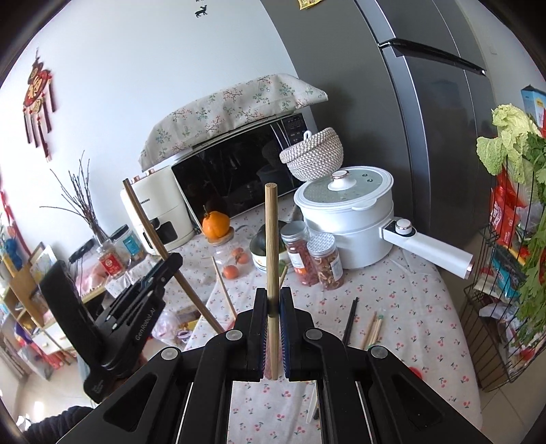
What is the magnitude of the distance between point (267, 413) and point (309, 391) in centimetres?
8.0

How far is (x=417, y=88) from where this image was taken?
31.4 cm

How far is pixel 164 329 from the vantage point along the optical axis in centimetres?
67.4

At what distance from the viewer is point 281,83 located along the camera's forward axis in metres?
0.502

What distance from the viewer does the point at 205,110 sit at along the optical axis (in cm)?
49.0

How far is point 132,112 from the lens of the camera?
2.160 feet

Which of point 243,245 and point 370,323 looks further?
point 243,245

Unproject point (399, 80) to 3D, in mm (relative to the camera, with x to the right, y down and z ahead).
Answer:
(308, -398, 338)

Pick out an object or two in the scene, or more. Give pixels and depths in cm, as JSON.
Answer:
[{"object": "cherry-print table", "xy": [392, 307], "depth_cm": 34.8}]

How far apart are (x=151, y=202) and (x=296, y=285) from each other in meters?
0.546

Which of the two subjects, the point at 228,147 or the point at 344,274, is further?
the point at 228,147

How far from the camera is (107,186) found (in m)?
0.753

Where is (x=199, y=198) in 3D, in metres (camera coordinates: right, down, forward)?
(-0.234, -0.129, 0.617)

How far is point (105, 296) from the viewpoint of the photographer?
812 millimetres

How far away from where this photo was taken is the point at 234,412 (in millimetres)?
275

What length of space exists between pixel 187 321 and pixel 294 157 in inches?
28.70

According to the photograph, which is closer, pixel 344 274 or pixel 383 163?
pixel 344 274

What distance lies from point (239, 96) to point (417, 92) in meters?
0.479
